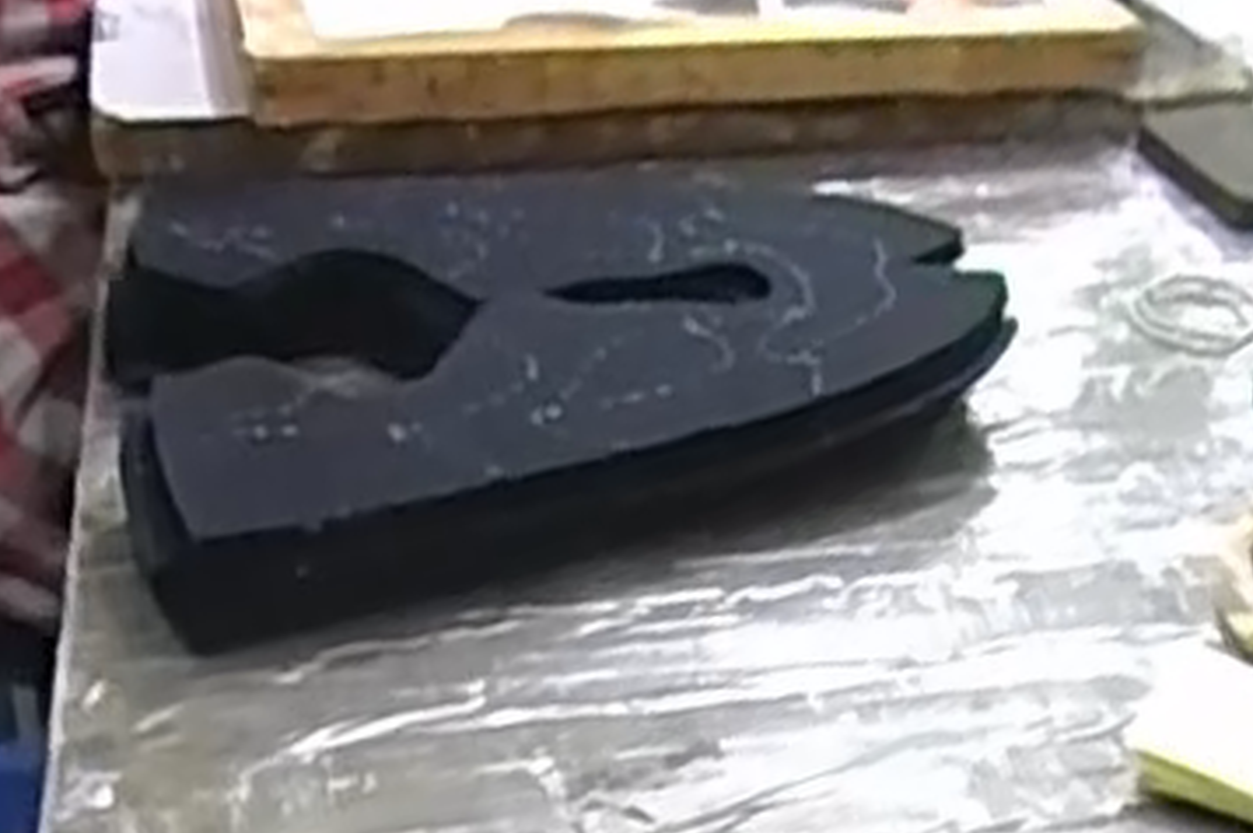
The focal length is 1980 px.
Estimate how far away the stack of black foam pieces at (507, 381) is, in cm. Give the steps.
Endpoints: (124, 507), (1009, 290)
True size: about 33.2 cm
Apparent size = sqrt((1009 - 124)^2 + (507 - 290)^2) = 911 px
Distance = focal length * true size / apparent size = 1980 * 33.2 / 911 = 72.2 cm
